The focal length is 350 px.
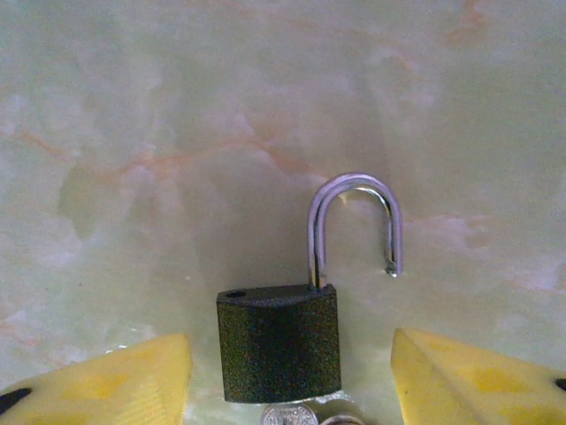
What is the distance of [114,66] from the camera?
3.76 inches

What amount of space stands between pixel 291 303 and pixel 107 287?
55mm

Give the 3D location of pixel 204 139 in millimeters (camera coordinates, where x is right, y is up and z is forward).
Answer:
(-23, 21, 97)

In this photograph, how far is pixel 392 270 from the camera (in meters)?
0.099

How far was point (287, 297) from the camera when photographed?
89 mm

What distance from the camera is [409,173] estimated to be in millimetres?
97

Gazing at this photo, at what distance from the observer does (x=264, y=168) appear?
9.7cm

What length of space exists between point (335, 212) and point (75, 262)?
0.077m

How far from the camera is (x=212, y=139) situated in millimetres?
97

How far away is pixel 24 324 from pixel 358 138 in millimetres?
112

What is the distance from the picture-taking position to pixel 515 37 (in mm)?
94

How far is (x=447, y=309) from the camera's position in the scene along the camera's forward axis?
0.100 m

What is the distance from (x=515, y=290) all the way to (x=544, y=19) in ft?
0.249

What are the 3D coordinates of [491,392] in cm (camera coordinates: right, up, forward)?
(3.7, -3.2, 6.1)

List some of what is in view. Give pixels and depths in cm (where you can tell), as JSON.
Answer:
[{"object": "thin metal ring", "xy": [344, 418]}, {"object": "silvery shackle", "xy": [356, 180], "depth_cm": 9.6}, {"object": "pale green marbled tabletop", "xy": [133, 133], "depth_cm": 9.7}, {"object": "small silvery metal key", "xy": [287, 414]}]
